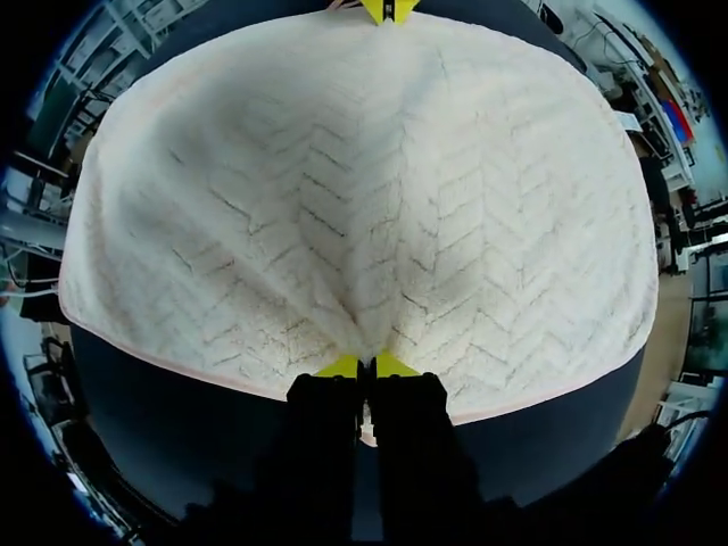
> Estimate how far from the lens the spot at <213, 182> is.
approximately 10.6 cm
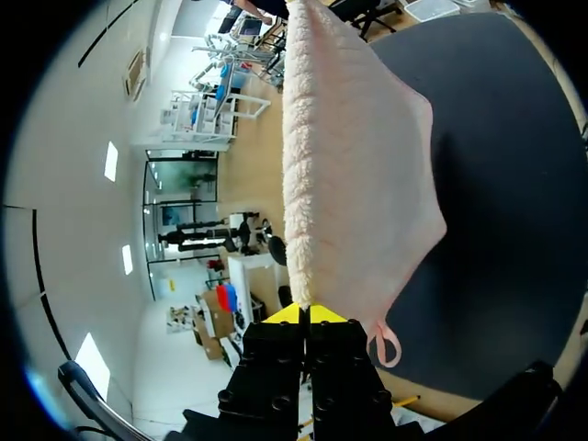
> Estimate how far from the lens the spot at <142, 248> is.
approximately 289.5 cm
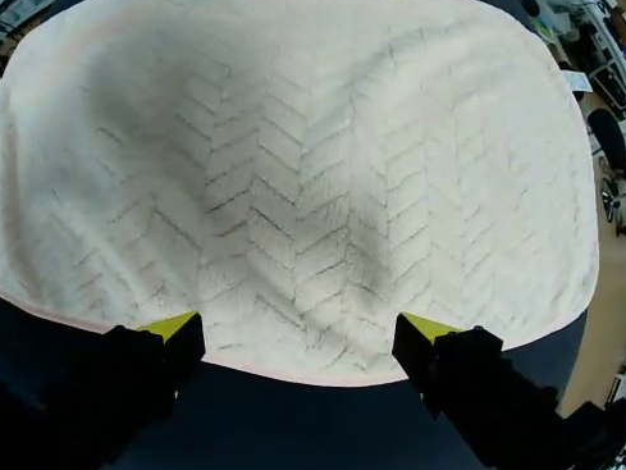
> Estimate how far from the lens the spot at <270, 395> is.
approximately 13.1 cm
